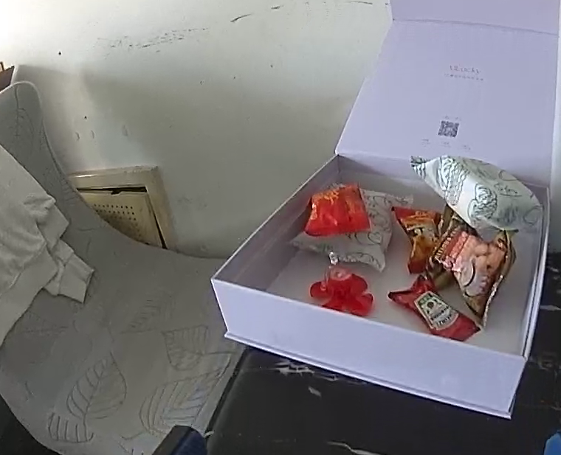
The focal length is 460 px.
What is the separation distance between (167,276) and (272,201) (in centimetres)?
26.8

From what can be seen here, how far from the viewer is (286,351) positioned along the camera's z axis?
32.9cm

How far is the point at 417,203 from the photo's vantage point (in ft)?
1.494

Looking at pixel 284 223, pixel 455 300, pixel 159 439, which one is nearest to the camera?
pixel 455 300

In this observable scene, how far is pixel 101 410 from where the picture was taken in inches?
25.78

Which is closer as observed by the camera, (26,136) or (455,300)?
(455,300)

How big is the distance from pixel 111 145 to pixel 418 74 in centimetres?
70.5

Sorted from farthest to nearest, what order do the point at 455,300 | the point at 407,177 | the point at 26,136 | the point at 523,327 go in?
the point at 26,136 > the point at 407,177 > the point at 455,300 > the point at 523,327

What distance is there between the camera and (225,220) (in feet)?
3.129

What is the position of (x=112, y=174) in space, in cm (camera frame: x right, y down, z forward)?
(-38.2, -12.8, 97.7)

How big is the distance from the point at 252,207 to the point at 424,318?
0.615 metres

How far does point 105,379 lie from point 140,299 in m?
0.197

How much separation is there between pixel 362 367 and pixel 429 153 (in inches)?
9.40

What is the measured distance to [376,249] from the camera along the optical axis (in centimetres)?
38.0

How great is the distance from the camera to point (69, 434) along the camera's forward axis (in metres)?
0.631

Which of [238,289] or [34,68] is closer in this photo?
[238,289]

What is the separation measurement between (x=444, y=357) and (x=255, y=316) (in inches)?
5.43

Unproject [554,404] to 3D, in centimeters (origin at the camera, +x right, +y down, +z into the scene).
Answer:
(18.2, 11.7, 24.7)

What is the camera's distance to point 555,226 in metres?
0.365

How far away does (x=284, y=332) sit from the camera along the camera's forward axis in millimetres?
316

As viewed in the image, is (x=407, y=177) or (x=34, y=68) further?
(x=34, y=68)

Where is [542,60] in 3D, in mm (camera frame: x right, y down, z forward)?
(282, -204, 431)

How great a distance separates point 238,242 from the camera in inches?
38.48
